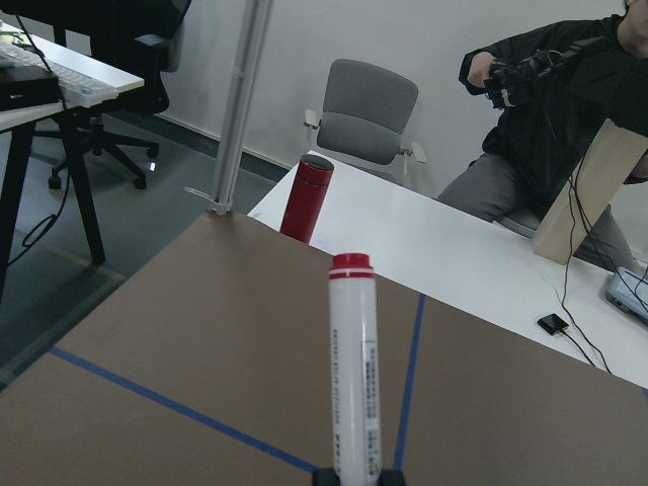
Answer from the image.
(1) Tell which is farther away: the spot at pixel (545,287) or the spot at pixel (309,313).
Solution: The spot at pixel (545,287).
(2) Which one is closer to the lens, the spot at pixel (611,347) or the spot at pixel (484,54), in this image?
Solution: The spot at pixel (611,347).
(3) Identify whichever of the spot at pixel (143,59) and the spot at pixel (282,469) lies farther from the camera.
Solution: The spot at pixel (143,59).
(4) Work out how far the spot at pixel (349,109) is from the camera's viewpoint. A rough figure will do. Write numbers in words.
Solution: Two hundred twenty-nine centimetres.
